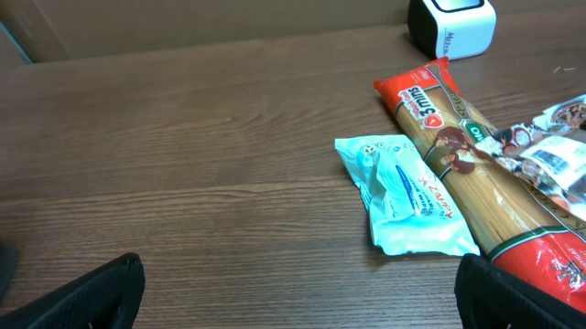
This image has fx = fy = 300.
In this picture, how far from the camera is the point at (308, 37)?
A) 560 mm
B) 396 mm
A
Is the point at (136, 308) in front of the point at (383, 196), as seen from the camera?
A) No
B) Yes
B
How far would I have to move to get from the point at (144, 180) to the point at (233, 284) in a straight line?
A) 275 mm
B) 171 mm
B
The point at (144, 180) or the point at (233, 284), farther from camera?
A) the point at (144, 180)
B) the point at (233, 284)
A
